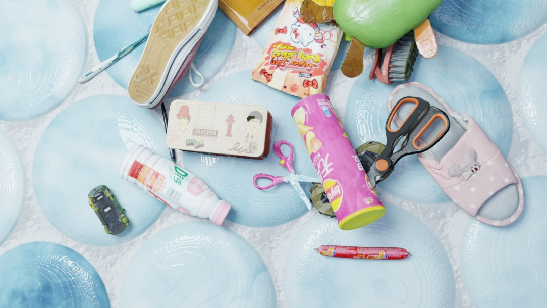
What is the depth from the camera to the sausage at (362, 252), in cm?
75.6
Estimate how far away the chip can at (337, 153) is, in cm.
72.4
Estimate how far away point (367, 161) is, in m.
0.744
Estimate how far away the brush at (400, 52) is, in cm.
77.9
